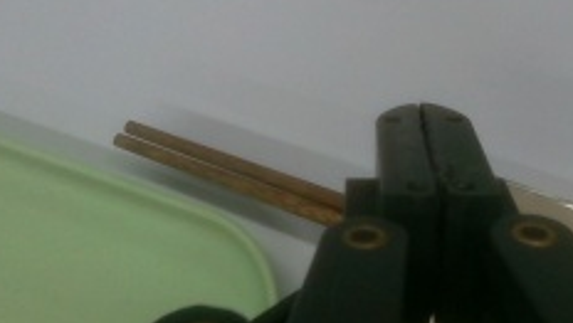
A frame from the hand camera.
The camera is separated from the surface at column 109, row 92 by 22 centimetres.
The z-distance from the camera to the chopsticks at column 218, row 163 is 20 centimetres.
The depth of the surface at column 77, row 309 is 19 centimetres.
